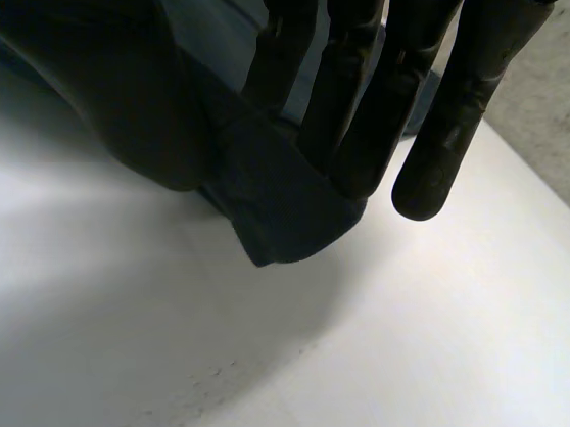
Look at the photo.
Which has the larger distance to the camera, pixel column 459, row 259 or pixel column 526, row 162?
Pixel column 526, row 162 is farther.
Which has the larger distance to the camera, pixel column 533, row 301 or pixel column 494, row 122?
Pixel column 494, row 122 is farther.
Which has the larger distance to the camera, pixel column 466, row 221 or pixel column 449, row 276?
Pixel column 466, row 221 is farther.
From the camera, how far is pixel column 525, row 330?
Roughly 299 millimetres from the viewpoint.
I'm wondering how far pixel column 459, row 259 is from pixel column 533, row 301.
Around 80 millimetres, point to point.
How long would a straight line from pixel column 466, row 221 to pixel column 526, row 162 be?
roughly 264 millimetres
